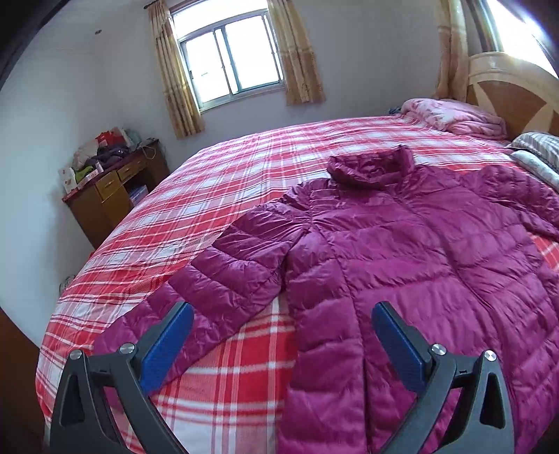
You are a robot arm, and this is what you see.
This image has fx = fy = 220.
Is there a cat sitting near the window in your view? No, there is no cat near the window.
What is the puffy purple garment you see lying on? The red plaid bed
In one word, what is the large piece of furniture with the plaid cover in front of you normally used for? Sleeping
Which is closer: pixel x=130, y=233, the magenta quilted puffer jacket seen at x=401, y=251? The magenta quilted puffer jacket seen at x=401, y=251.
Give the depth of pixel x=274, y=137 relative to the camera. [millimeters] 1052 mm.
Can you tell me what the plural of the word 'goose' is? The plural of 'goose' is 'geese'.
